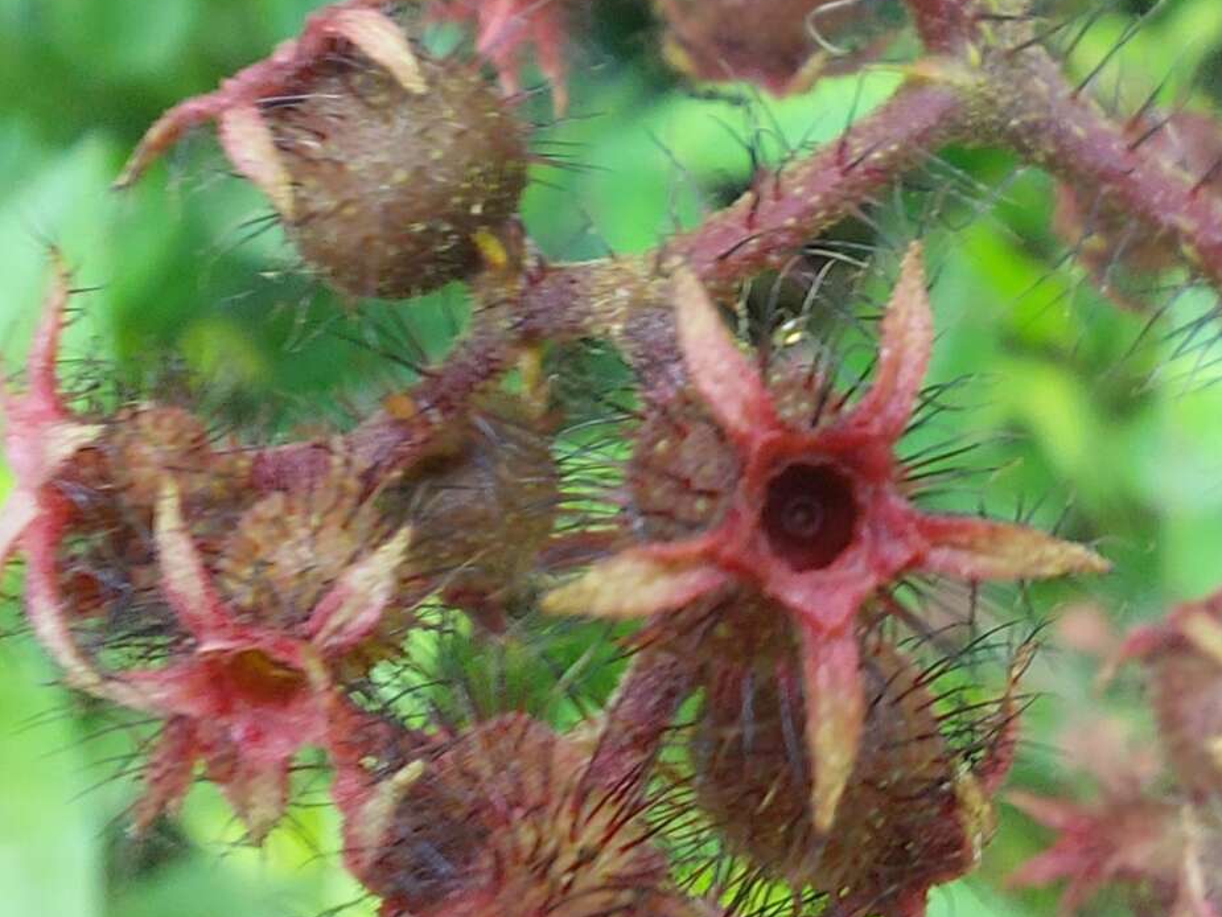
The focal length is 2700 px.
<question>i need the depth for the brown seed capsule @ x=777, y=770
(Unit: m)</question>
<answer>0.102 metres from the camera.</answer>
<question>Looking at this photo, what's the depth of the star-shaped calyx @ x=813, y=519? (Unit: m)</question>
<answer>Approximately 0.098 metres.</answer>
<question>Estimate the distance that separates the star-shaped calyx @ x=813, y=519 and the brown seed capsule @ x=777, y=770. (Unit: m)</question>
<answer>Just about 0.011 metres.</answer>
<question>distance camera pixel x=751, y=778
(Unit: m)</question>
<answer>It's about 0.102 metres away.</answer>
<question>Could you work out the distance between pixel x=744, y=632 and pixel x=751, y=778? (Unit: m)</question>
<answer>Around 0.008 metres.</answer>
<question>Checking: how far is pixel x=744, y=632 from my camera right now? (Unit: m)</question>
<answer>It's about 0.097 metres away.</answer>
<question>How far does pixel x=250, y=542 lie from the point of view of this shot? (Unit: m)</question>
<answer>0.107 metres, roughly.</answer>
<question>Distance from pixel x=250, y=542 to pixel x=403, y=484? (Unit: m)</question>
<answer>Around 0.010 metres, point to point.</answer>
